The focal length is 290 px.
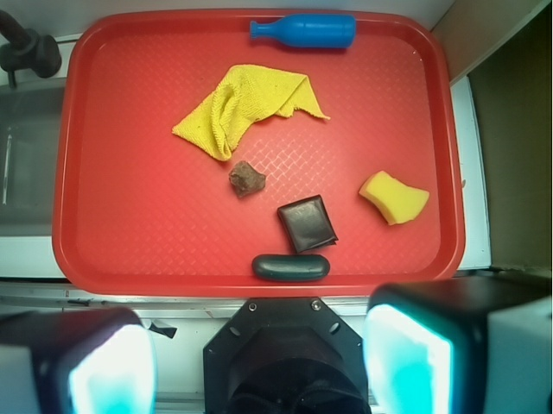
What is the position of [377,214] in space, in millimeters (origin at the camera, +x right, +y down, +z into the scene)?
(118, 3, 291)

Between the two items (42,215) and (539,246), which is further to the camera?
(42,215)

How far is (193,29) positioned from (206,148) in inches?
5.44

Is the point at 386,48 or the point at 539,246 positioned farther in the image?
the point at 386,48

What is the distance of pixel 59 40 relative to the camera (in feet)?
1.006

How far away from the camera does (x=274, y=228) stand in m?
0.289

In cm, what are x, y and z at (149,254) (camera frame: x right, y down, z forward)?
(-11.4, 4.3, 28.5)

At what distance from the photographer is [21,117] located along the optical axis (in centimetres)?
29.7

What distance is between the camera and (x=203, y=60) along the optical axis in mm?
301

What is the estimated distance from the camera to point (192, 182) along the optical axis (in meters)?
0.291

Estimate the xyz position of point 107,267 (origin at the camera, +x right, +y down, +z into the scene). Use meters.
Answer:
(-0.158, 0.058, 0.284)

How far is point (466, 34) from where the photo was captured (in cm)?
26.3

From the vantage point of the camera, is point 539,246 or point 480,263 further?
point 480,263

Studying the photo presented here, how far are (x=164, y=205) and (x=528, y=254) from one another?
0.363m

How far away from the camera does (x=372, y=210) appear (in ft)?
0.957

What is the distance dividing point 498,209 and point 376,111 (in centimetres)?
16.8

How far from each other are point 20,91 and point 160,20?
7.15 inches

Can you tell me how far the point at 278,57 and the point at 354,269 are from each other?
239 mm

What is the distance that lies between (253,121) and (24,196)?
261mm

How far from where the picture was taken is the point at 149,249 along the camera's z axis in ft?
0.937

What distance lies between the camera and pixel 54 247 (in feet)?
0.892
